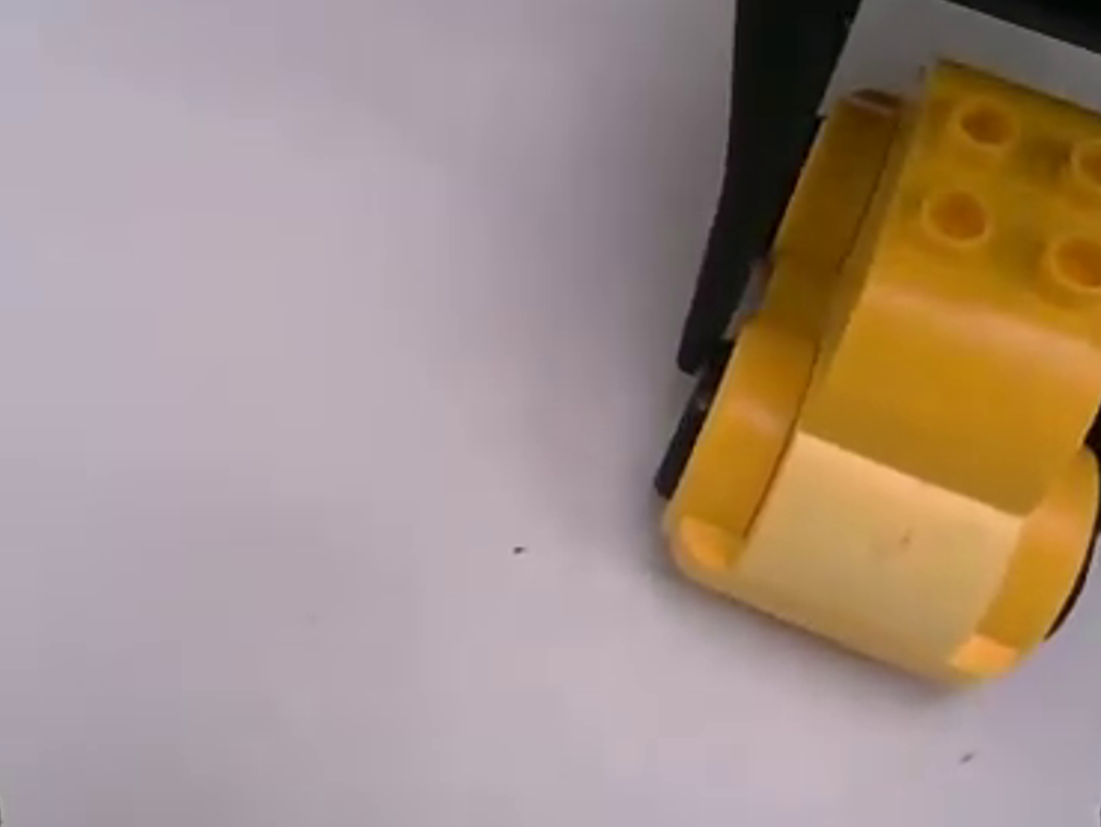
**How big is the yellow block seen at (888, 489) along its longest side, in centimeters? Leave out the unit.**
8.1

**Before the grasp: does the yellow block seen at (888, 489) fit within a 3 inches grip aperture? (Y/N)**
Y

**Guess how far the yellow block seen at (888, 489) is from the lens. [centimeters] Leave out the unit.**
15.6

